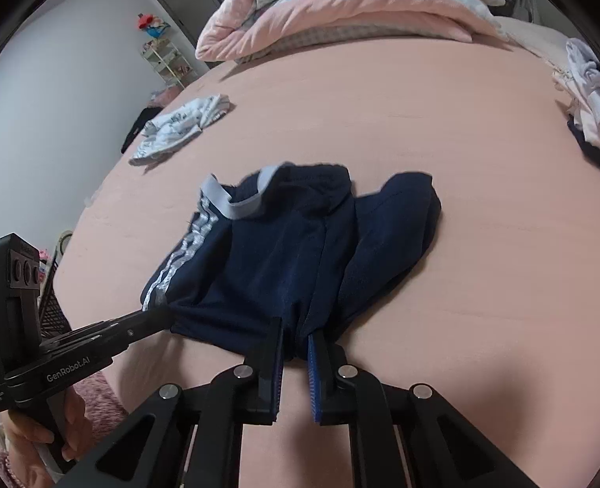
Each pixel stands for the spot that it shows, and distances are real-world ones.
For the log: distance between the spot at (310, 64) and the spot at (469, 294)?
59.7 centimeters.
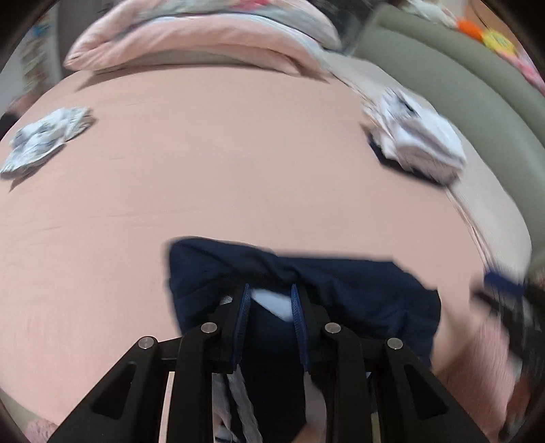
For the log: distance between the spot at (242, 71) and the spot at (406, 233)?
62.1 centimeters.
